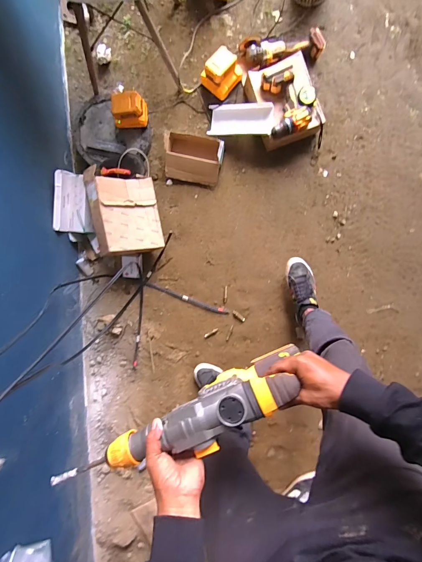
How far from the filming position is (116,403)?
130.5 cm

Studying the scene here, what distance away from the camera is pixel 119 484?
52.27 inches

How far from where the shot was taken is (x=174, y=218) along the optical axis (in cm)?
123.4

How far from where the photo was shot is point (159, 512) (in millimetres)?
434

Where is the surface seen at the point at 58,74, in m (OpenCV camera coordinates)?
(-0.593, -0.805, 1.152)

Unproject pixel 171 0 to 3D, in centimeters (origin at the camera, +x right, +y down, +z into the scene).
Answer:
(-15.8, -111.5, 117.3)

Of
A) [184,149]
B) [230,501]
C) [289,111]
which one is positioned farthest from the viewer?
[184,149]

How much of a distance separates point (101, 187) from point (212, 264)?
505 millimetres

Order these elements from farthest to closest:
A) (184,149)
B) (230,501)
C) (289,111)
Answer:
(184,149) → (289,111) → (230,501)

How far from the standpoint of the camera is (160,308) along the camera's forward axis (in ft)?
4.129

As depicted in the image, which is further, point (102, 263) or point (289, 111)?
point (102, 263)

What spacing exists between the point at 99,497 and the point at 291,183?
1.578 metres

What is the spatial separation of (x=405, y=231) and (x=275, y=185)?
1.830 ft

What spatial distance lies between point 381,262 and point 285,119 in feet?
2.233

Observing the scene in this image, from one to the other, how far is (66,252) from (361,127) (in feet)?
4.196

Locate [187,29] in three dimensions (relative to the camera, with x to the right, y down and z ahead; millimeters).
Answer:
(-94, -1014, 1193)

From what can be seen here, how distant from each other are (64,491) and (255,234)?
1218 millimetres

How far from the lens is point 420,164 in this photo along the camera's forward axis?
117.2 centimetres

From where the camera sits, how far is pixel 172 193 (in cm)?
122.7

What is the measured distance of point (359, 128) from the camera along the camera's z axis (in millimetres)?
1201

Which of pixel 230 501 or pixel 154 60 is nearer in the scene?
pixel 230 501

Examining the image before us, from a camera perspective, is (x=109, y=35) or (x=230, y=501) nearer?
(x=230, y=501)

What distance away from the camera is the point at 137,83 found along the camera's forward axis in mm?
1214
